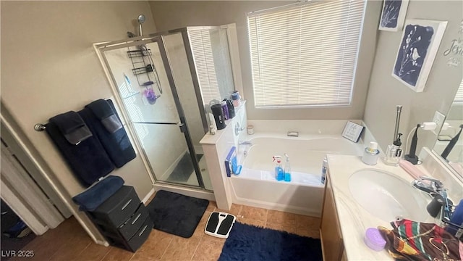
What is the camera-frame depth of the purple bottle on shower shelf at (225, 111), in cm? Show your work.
Opposite edges: (223, 99), (227, 119)
Physical span parallel to the image plane: about 21.0 cm
Span in pixels = sqrt((227 - 223)^2 + (119 - 99)^2) = 20 px
Focal length: about 180 px
Distance from the camera = focal length * physical span / span in pixels = 180 * 21.0 / 20 = 189.0 cm
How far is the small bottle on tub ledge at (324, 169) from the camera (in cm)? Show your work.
Opposite edges: (325, 157), (322, 183)
Physical span parallel to the image plane: about 24.4 cm
Span in pixels = sqrt((325 - 322)^2 + (183 - 157)^2) = 26 px
Distance from the camera = focal length * physical span / span in pixels = 180 * 24.4 / 26 = 168.9 cm
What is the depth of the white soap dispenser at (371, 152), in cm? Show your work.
Opposite edges: (370, 141), (370, 165)
Physical span parallel to the image plane: about 15.2 cm
Span in pixels = 165 - 141 = 24 px
Distance from the camera = focal length * physical span / span in pixels = 180 * 15.2 / 24 = 114.0 cm
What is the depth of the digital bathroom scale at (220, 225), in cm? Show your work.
Opposite edges: (207, 220), (232, 228)
Physical span parallel to the image plane: about 26.7 cm
Span in pixels = sqrt((232 - 207)^2 + (228 - 220)^2) = 26 px
Distance from the camera = focal length * physical span / span in pixels = 180 * 26.7 / 26 = 184.8 cm
